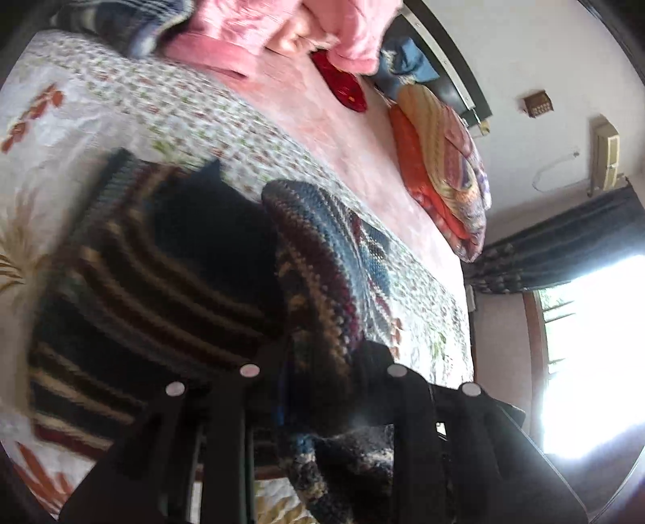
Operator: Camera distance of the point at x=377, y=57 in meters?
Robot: 0.409
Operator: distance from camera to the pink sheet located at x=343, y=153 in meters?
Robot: 0.488
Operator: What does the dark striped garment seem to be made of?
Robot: It seems to be made of knitted yarn, perhaps wool.
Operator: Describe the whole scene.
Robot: A dark, multicoloured striped knit garment lies on a floral-patterned cloth in front of a black gripper. Pink clothing, a red item and a pile of folded textiles lie further back. A dark curtain and a bright window are on the right, and the view is tilted sideways.
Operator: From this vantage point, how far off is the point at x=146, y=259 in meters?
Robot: 0.168
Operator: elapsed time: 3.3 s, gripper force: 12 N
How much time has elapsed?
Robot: The elapsed time is 3.3 s.
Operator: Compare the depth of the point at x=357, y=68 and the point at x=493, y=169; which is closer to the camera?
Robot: point at x=357, y=68
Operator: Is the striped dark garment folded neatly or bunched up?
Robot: It is bunched up and rumpled.
